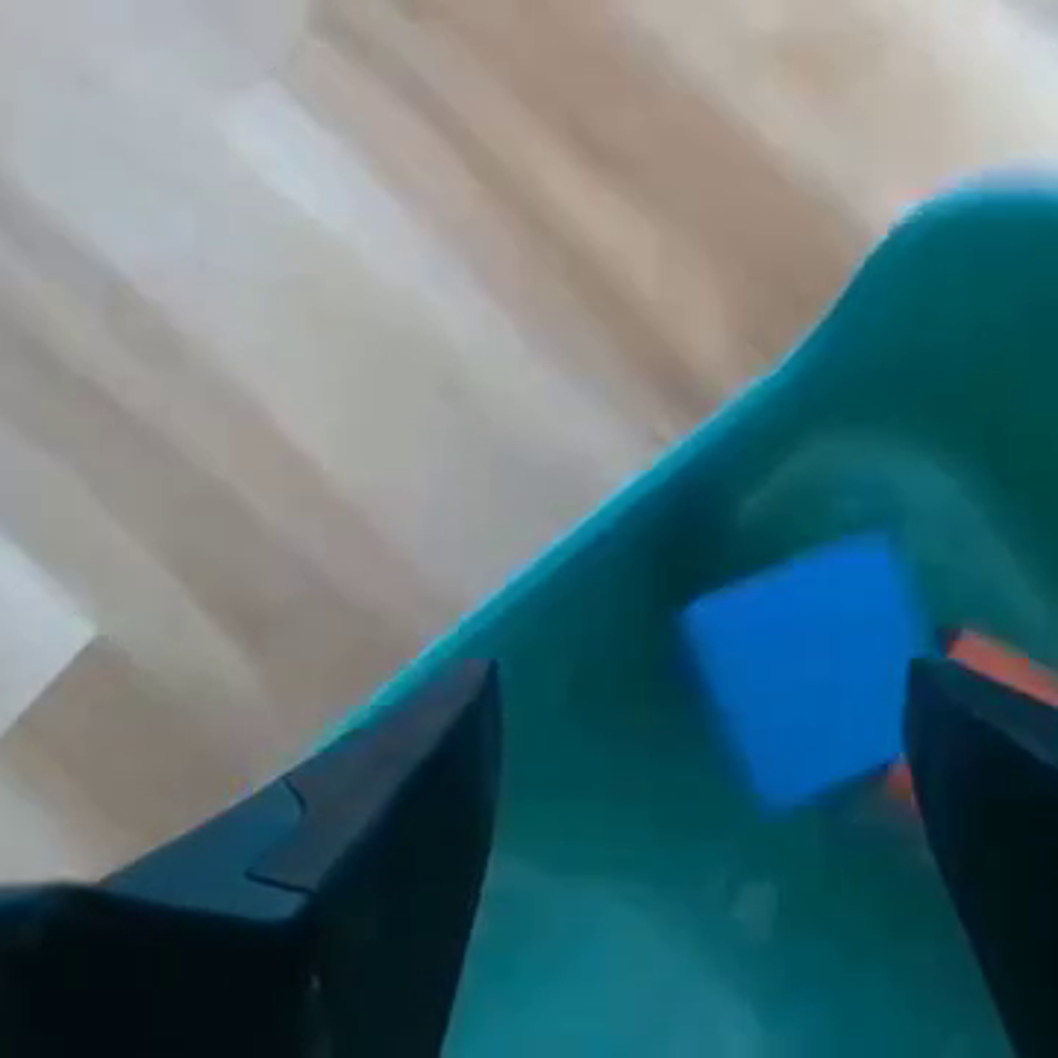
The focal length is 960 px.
<question>What's the depth to the blue block located at column 812, row 633?</question>
<answer>0.14 m</answer>
<question>What's the grasp width for the blue block located at column 812, row 633?</question>
<answer>0.03 m</answer>
